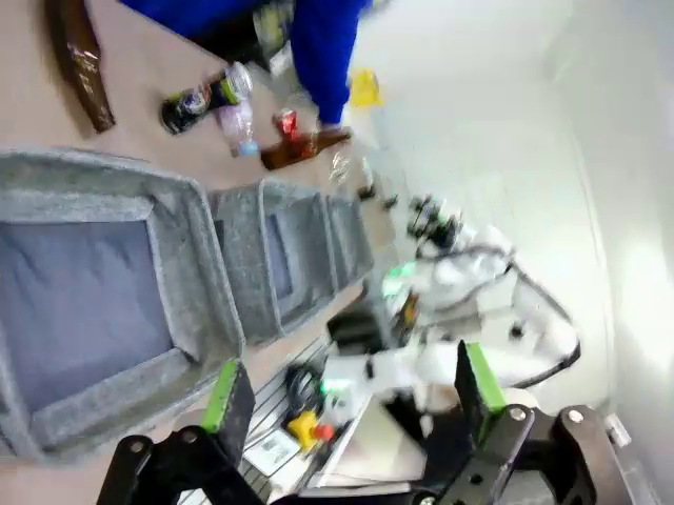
depth of the point at (138, 258) (meters)	0.395
depth of the point at (43, 245) (meters)	0.276
depth of the point at (200, 102) (meters)	0.464
depth of the point at (93, 267) (meters)	0.330
depth of the point at (472, 84) (meters)	3.107
